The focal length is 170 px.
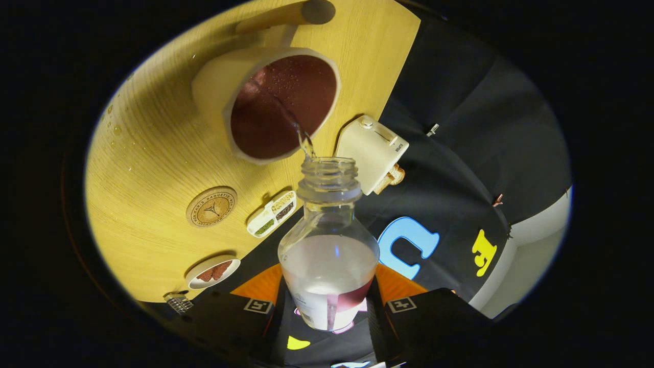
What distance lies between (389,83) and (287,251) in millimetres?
579

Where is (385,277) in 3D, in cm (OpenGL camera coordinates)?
(3.9, -7.0, -10.0)

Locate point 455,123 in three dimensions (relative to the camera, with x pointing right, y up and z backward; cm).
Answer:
(81.5, 50.2, -78.1)

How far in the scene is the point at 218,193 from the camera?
0.635 ft

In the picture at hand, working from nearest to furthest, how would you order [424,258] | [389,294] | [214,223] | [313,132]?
[389,294], [313,132], [214,223], [424,258]

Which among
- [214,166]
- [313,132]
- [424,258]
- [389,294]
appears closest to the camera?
[389,294]

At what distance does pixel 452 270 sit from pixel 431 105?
1.14 meters

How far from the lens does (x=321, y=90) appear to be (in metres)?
0.10

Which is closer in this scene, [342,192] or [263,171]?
[342,192]

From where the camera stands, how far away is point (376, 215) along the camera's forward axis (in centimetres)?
70.6

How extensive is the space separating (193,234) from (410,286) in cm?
29.3

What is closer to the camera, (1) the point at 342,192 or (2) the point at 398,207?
(1) the point at 342,192

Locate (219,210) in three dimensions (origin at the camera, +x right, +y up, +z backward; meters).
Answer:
(-0.170, -0.034, -0.216)

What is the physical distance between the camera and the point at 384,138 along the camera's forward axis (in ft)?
1.24

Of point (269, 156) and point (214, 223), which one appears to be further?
point (214, 223)

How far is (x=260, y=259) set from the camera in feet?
1.90

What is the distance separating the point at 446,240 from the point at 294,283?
35.50 inches

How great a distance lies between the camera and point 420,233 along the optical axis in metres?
0.69

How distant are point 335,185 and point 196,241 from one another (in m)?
0.28

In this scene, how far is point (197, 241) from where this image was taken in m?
0.21

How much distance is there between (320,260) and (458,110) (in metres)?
1.20

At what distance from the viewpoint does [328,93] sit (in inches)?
3.75

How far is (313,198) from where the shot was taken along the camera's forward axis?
84mm
